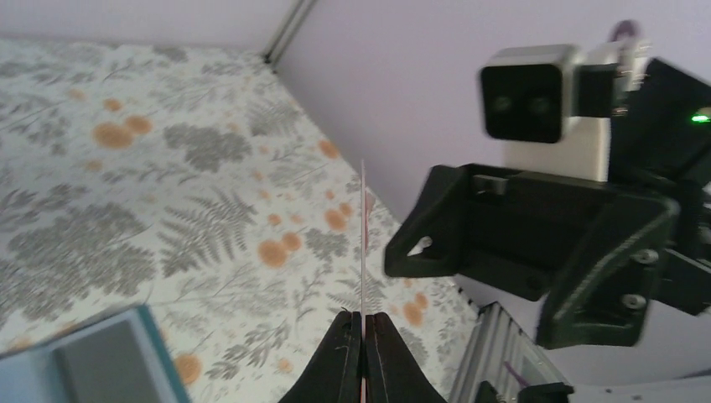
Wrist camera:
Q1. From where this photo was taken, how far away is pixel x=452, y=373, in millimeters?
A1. 559mm

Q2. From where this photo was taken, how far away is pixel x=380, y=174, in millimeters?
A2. 783mm

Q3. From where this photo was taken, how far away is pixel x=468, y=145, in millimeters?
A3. 680mm

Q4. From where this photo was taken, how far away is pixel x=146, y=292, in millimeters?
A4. 354mm

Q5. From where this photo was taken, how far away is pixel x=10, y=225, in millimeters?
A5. 318mm

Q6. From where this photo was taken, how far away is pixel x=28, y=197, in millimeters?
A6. 339mm

